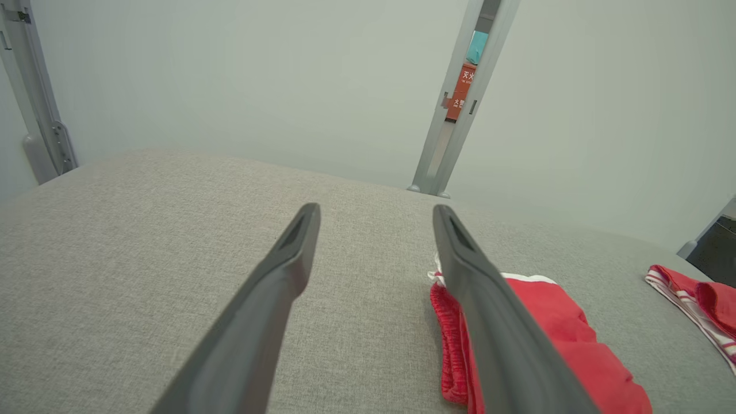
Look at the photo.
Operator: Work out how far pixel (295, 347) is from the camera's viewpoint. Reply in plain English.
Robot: About 21.4cm.
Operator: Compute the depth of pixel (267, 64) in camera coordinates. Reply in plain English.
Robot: About 64.6cm from the camera.
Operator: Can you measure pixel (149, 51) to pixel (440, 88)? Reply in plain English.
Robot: Somewhere around 69.0cm.
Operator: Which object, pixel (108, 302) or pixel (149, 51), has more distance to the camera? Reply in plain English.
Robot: That would be pixel (149, 51).
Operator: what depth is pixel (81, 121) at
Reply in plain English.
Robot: About 71.3cm.
